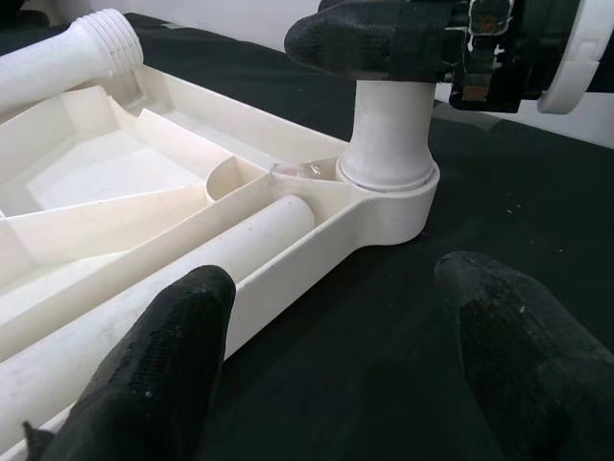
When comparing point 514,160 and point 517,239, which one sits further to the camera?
point 514,160

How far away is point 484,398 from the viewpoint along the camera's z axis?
0.249 feet

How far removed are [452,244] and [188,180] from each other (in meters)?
0.19

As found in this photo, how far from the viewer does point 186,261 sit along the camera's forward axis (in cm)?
18.8

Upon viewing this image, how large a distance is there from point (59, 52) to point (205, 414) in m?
0.36

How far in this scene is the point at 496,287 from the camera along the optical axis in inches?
3.02

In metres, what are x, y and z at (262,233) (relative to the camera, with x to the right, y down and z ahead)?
(-0.025, 0.002, 0.213)

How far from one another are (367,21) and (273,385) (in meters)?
0.16

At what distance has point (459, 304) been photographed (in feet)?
0.28

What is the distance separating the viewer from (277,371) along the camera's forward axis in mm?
189

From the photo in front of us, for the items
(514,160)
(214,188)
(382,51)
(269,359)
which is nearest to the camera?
(382,51)

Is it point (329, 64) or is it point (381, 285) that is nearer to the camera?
point (329, 64)

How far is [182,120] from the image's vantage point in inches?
14.94

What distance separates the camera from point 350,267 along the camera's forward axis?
9.30 inches

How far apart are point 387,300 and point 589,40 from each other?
144 mm

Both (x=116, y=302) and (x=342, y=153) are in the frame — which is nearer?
(x=116, y=302)

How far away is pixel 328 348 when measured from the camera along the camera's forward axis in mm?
198

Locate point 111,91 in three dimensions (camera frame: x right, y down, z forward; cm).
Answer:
(-19.1, -13.5, 37.9)

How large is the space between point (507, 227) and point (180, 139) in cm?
24.7

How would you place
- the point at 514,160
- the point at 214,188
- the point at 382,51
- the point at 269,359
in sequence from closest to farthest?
the point at 382,51 → the point at 269,359 → the point at 214,188 → the point at 514,160

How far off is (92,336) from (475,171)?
28.5 cm

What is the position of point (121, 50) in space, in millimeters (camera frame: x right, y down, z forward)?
(-168, -161, 349)

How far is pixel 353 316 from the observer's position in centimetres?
21.1
